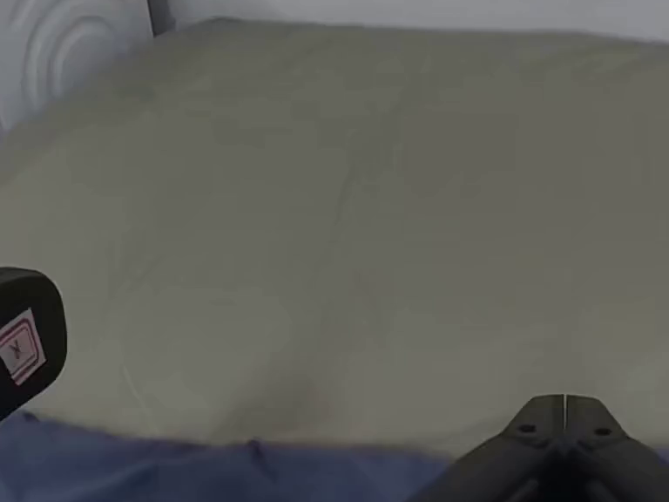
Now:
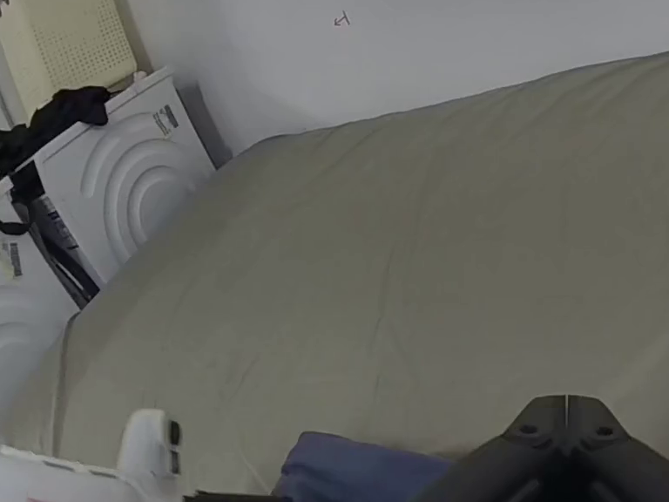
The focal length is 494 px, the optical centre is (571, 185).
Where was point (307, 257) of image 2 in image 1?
[246, 149]
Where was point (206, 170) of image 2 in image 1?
[143, 35]
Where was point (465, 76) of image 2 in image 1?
[451, 9]
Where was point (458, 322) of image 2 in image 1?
[436, 264]
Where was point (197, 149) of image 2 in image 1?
[141, 10]
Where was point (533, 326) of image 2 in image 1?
[533, 287]
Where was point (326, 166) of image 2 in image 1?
[282, 58]
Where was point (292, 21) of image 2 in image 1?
out of view
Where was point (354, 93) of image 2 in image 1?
out of view
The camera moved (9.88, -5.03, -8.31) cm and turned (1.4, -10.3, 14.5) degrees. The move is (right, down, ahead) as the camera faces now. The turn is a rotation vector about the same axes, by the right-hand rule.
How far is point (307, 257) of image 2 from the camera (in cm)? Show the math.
In image 1: (246, 149)
Lens distortion: too large to triangulate
Estimated depth ≈ 67.5 cm
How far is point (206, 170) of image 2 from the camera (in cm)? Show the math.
In image 1: (143, 35)
Lens distortion: too large to triangulate
Estimated depth ≈ 127.5 cm
